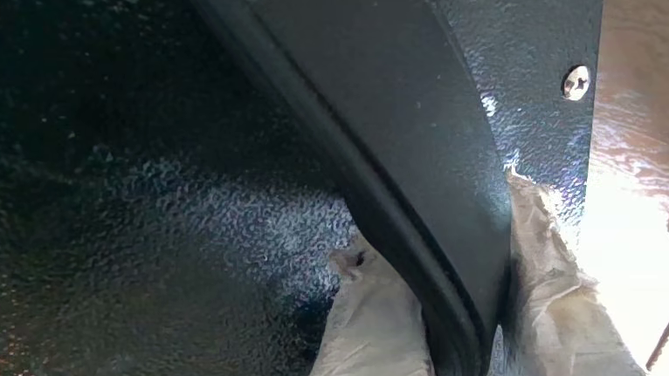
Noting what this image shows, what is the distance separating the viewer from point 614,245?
589mm

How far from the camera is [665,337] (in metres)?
0.746

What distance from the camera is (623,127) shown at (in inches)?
20.73

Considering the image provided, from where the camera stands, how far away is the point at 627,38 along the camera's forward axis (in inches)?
19.13

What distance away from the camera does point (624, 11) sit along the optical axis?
0.472 meters

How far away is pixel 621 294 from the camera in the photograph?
0.633 meters
